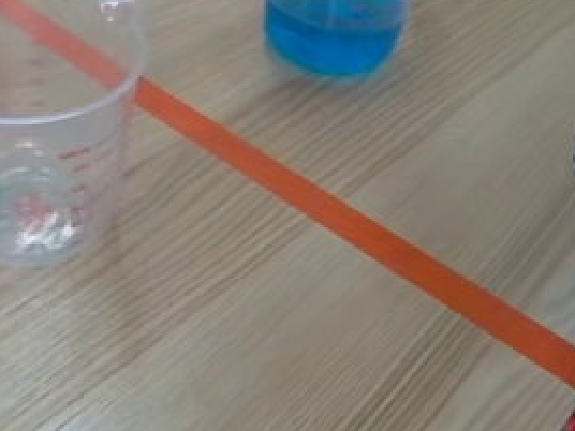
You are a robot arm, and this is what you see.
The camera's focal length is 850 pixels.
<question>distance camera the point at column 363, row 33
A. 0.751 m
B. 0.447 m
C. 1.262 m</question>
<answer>B.</answer>
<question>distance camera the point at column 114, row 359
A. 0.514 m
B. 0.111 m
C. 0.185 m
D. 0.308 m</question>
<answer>D.</answer>
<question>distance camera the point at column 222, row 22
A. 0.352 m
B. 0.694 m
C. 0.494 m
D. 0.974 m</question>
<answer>C.</answer>
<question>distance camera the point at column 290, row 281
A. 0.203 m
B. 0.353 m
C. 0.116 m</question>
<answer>B.</answer>
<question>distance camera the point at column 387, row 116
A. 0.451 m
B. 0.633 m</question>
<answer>A.</answer>
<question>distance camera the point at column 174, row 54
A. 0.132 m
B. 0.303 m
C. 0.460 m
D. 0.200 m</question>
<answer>C.</answer>
